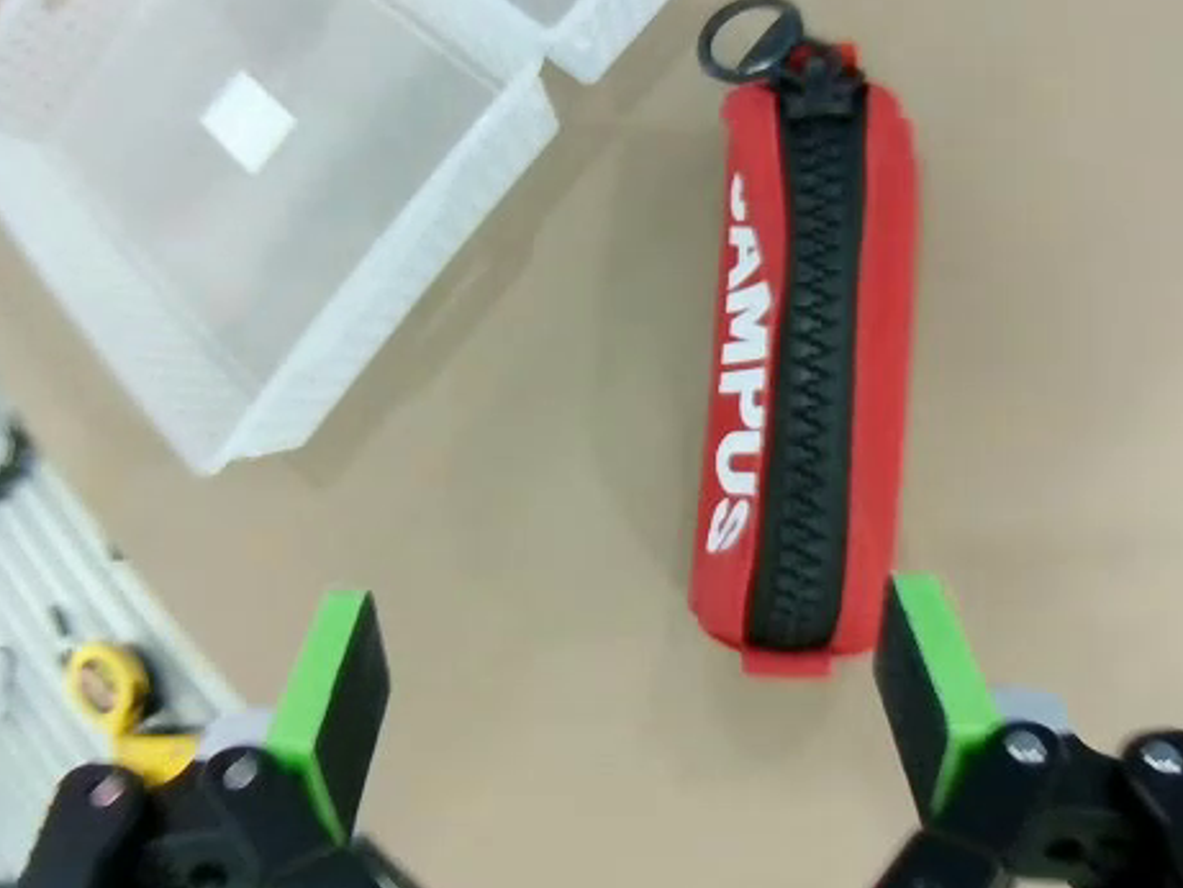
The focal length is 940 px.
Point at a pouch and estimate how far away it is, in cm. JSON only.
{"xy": [809, 399], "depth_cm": 27.3}
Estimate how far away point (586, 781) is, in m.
0.370
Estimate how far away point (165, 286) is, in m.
0.442
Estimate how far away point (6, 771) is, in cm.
58.7
